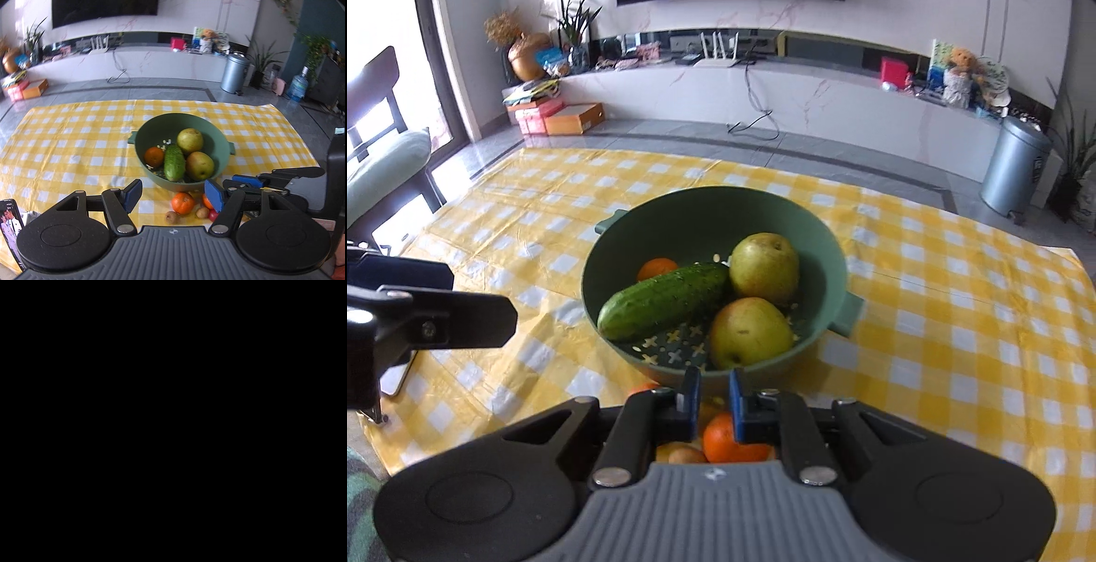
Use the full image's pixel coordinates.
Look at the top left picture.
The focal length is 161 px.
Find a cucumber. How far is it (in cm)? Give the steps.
Position in the image: (174, 162)
Opposite edges: (163, 162), (185, 163)
Apparent size = √((185 − 163)² + (163 − 162)²) = 22 px
Physical size ≈ 3.8 cm
Distance from the camera = focal length × physical size ÷ apparent size = 161 × 3.8 ÷ 22 = 27.8 cm
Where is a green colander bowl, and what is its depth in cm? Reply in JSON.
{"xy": [151, 129], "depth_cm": 36.2}
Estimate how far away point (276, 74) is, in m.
1.881
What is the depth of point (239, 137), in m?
0.466
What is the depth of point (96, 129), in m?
0.427
